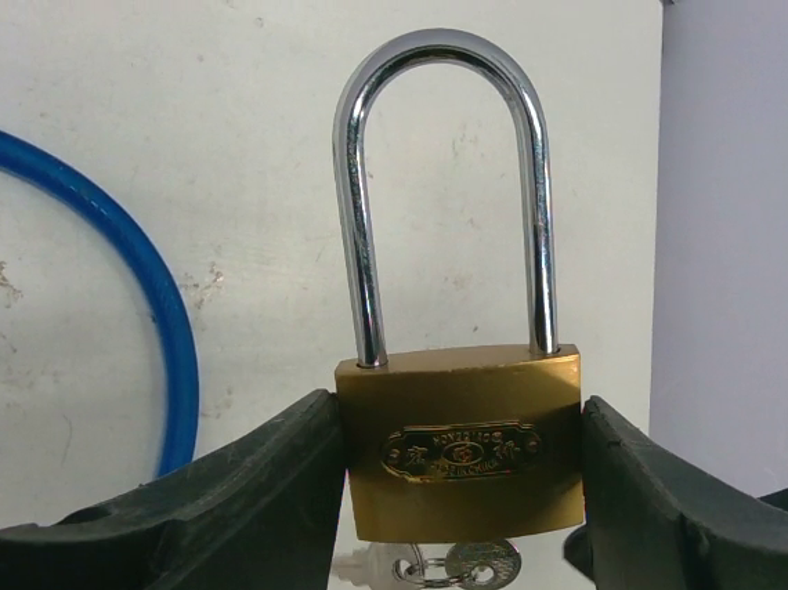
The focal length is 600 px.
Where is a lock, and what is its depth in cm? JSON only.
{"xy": [461, 415], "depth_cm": 13.0}
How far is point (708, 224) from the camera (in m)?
0.679
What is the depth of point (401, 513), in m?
0.133
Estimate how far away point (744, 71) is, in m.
0.658
